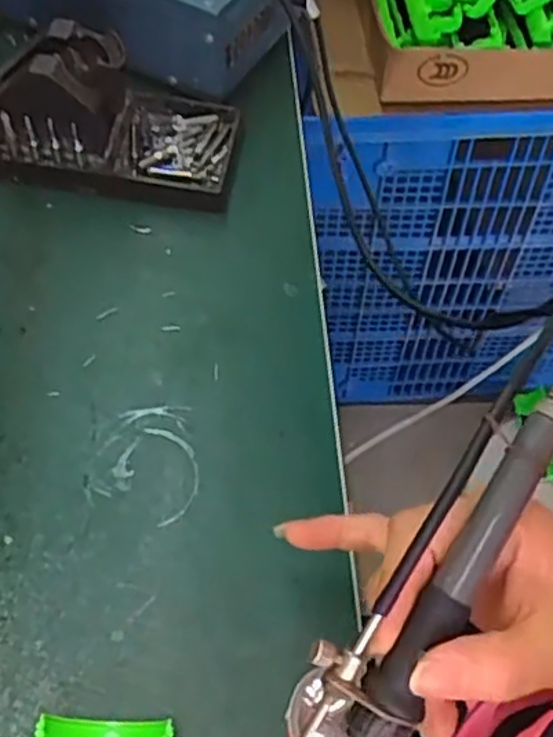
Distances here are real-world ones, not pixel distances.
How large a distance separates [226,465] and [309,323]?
0.093 metres

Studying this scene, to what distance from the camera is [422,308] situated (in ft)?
3.423

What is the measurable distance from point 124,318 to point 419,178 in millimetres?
524

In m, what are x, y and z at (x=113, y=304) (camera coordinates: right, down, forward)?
(-0.087, -0.034, 0.426)

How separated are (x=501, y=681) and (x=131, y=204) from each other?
0.332 metres

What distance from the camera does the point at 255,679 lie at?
0.334 m

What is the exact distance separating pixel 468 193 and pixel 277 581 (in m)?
0.632

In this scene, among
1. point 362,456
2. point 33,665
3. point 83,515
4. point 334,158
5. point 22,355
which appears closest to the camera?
point 33,665

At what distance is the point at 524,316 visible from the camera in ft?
3.526

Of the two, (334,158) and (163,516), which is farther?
(334,158)

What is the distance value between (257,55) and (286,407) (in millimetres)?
243

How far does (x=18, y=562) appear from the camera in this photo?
348mm

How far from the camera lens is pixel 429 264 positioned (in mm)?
972

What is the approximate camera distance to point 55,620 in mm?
335

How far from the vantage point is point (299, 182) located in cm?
48.4

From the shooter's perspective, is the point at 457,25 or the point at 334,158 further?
the point at 334,158

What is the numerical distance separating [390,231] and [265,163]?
448mm

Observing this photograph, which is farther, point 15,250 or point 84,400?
point 15,250

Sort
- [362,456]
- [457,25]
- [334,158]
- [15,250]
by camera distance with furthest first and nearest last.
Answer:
[334,158] > [457,25] > [362,456] > [15,250]

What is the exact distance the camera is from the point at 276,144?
20.17 inches

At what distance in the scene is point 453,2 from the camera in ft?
2.467

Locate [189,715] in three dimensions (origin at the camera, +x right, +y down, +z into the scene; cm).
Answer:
(-3.6, 14.3, 32.3)

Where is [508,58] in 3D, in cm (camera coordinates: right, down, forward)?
(21.4, -28.5, 74.1)
